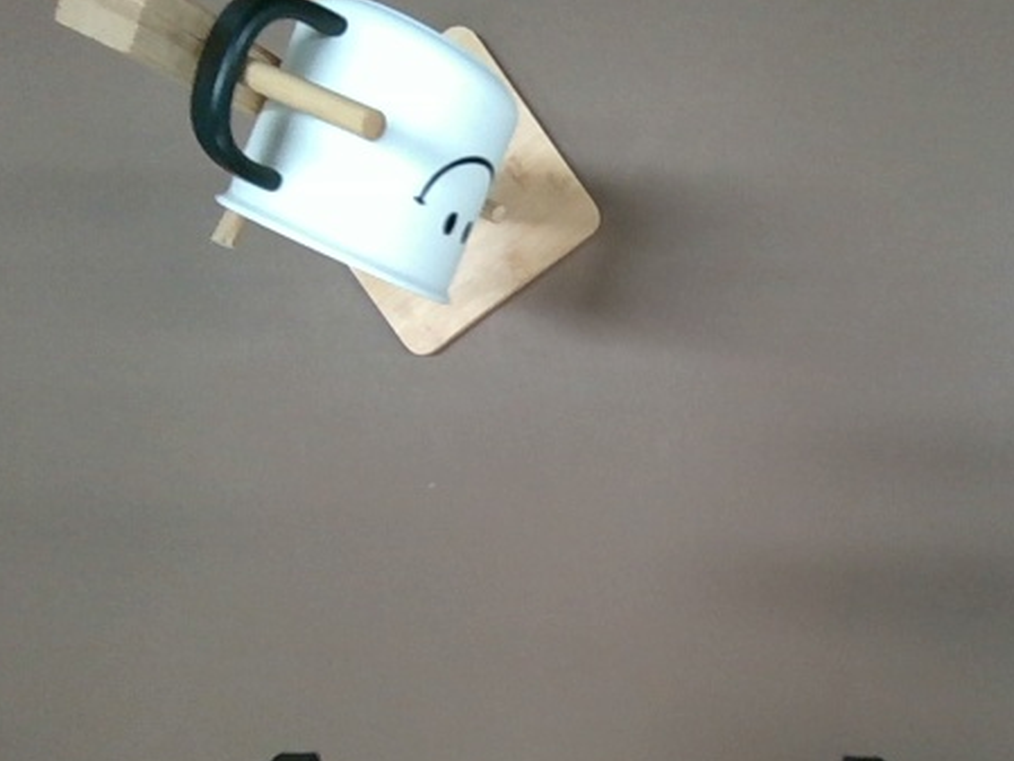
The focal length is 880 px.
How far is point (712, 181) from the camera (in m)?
0.579
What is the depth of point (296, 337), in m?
0.617
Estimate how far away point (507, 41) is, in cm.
57.7
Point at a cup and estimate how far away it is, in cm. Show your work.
Location: (391, 204)
Endpoints: (200, 65), (489, 187)
Apparent size = √((489 − 200)² + (187 − 65)²) = 314 px
Actual size ≈ 10.7 cm
Depth = focal length × actual size ÷ apparent size = 880 × 10.7 ÷ 314 = 30.0 cm
